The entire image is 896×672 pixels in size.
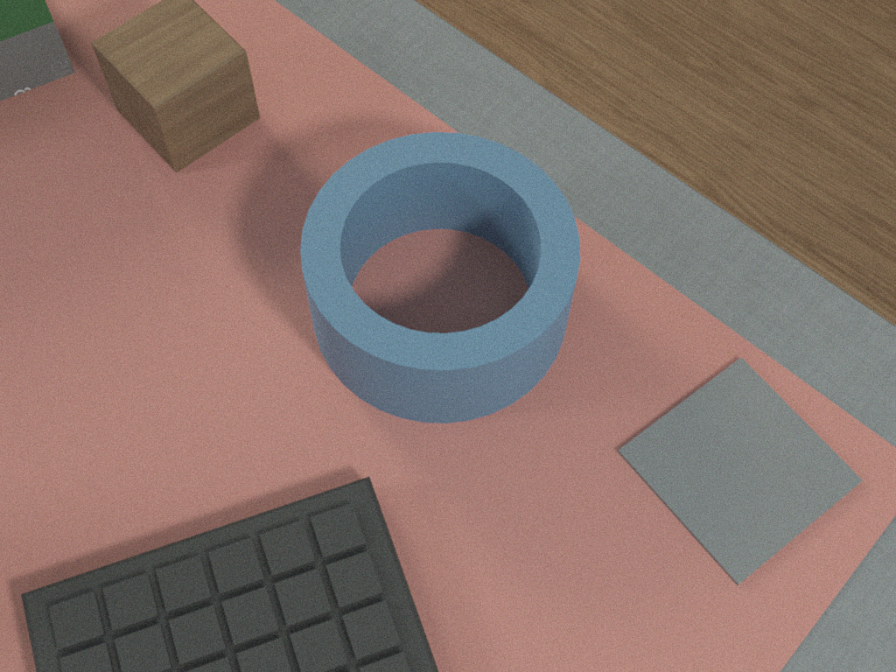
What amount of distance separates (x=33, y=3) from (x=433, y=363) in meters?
0.24

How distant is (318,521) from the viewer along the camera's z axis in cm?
41.5

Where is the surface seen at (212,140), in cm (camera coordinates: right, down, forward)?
(-10.4, -8.6, 50.7)

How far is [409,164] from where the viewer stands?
45.1 centimetres

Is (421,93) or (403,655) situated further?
(421,93)

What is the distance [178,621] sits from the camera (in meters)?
0.40

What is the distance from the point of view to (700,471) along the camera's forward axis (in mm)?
442

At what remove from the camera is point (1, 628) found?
413mm

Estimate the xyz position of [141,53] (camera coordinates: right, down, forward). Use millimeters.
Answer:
(-128, -117, 478)

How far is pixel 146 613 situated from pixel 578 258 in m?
0.20

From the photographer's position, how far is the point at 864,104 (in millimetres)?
1591

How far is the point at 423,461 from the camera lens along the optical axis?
445 millimetres

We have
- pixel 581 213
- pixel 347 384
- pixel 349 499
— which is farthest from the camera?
pixel 581 213

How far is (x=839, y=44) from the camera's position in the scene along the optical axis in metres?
1.64

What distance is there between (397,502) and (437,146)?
140 mm

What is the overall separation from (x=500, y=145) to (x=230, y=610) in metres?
0.20

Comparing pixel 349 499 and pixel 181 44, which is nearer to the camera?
pixel 349 499
